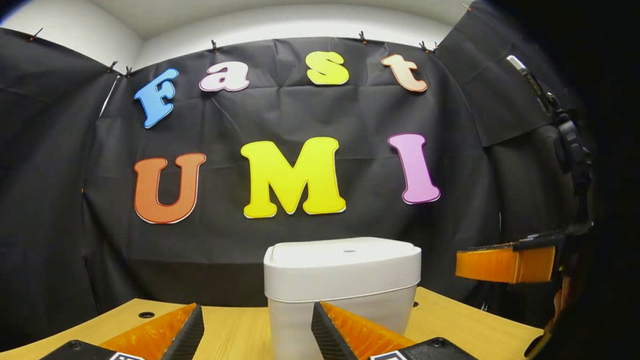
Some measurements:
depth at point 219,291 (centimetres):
60
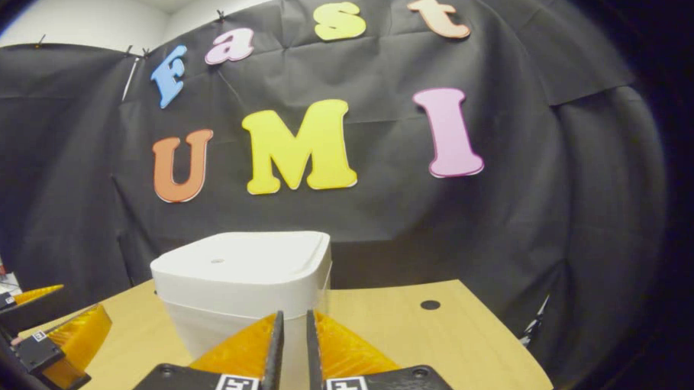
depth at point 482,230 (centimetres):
67
